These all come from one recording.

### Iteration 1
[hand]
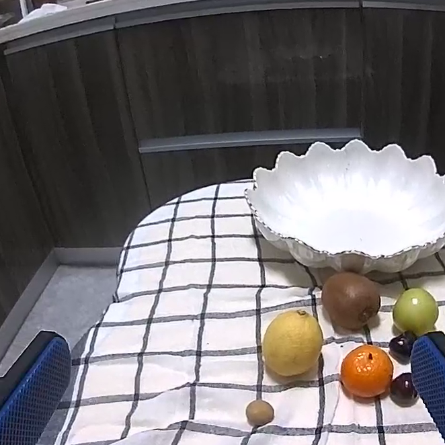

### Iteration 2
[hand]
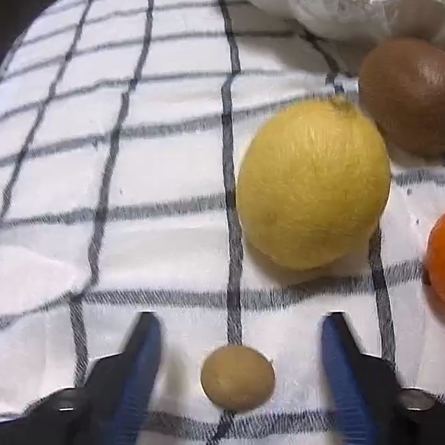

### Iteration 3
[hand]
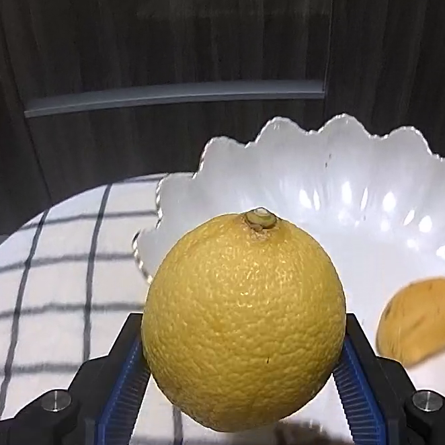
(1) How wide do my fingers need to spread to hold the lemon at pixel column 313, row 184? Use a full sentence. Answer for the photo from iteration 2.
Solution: The estimated width of the lemon at pixel column 313, row 184 is 2.0 in.
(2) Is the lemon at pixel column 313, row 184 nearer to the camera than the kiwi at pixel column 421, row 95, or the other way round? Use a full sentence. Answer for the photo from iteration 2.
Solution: Looking at the kiwi at pixel column 421, row 95 and the lemon at pixel column 313, row 184, what sits nearer the lens is the lemon.
